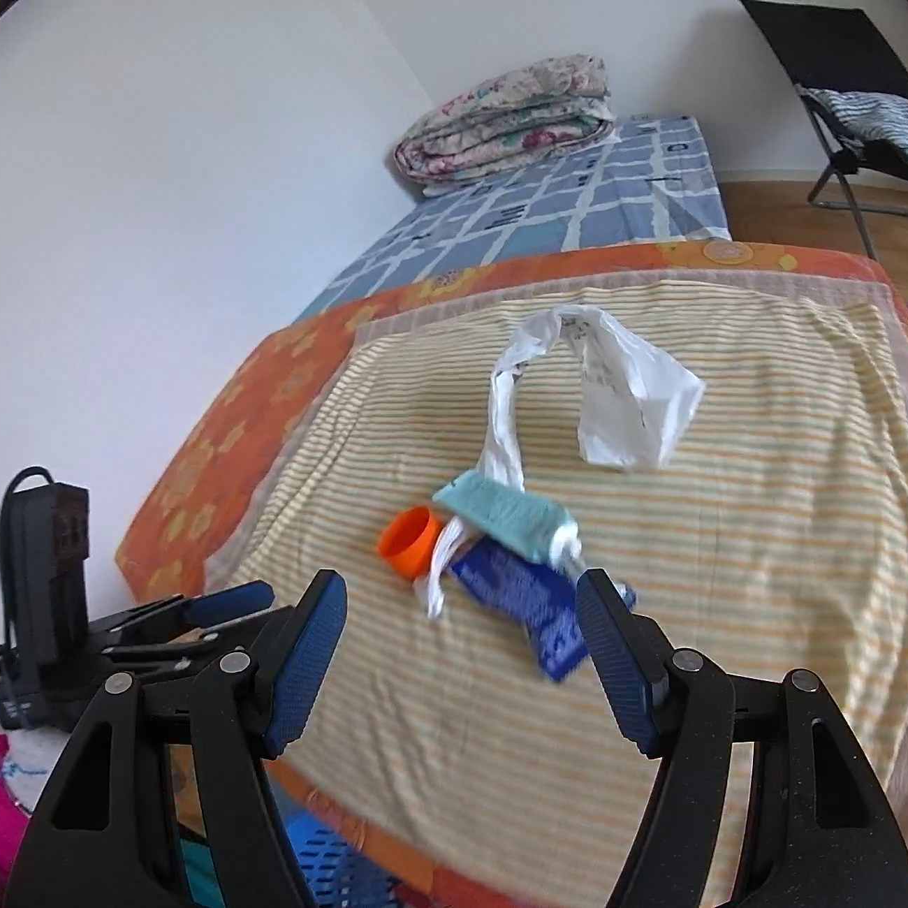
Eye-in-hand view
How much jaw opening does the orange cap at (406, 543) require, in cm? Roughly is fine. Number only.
5
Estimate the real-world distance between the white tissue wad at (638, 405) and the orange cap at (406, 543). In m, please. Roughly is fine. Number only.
0.17
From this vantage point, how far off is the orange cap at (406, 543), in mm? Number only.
284
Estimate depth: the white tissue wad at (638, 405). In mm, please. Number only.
218
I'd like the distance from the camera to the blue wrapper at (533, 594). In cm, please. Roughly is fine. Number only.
22
